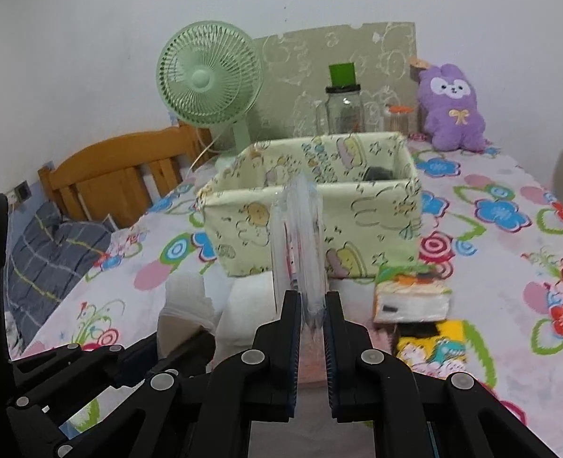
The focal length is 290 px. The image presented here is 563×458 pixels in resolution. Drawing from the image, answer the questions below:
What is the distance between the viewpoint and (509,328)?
16.6 cm

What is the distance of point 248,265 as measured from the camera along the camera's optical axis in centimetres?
27.9

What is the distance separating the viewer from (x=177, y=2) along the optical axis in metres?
0.565

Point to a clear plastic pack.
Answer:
(299, 229)

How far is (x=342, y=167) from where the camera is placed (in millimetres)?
349

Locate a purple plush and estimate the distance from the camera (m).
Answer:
(454, 111), 0.465 m

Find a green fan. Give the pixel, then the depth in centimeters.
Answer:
[209, 83], 46.3 centimeters

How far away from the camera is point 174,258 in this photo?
35.9 cm

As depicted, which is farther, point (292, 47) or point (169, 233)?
point (292, 47)

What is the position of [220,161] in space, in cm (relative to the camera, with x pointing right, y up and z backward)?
(-13.9, 15.2, -63.6)

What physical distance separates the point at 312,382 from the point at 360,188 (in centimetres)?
14.4

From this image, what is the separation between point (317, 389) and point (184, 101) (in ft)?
1.703

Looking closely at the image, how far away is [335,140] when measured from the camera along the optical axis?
338 millimetres

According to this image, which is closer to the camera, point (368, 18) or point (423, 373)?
point (423, 373)

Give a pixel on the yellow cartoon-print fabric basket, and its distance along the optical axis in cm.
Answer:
(368, 222), 22.4 cm

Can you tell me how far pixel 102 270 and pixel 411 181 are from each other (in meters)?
0.414

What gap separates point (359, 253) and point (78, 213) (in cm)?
125.1

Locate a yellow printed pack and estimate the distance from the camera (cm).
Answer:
(431, 347), 15.6 cm

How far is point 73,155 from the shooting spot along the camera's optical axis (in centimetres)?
89.1

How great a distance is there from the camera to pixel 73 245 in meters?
0.812

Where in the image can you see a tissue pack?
(412, 300)

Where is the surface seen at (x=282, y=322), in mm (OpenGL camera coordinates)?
(0, -31, -94)

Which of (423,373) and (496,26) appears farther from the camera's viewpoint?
(496,26)
